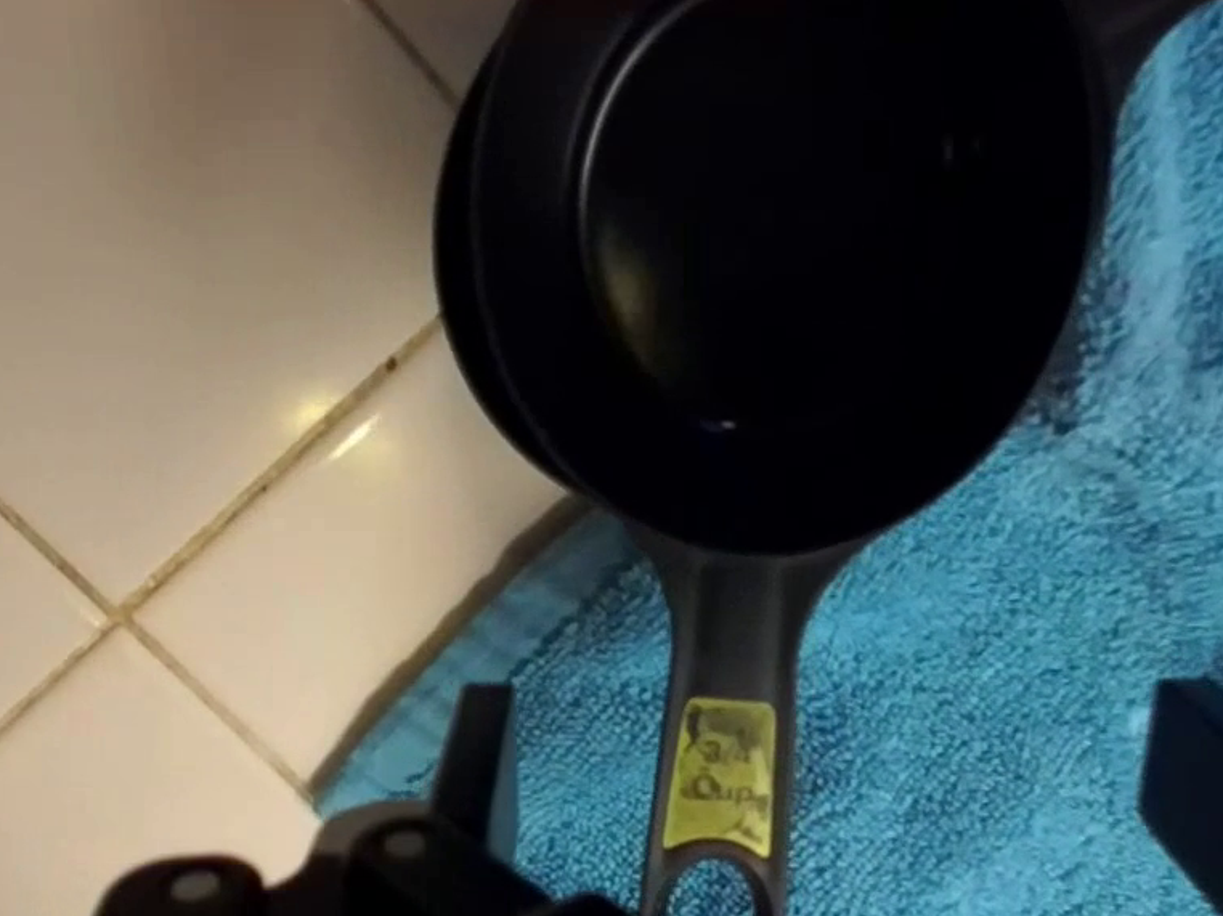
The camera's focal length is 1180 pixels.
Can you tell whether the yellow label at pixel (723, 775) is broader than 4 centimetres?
no

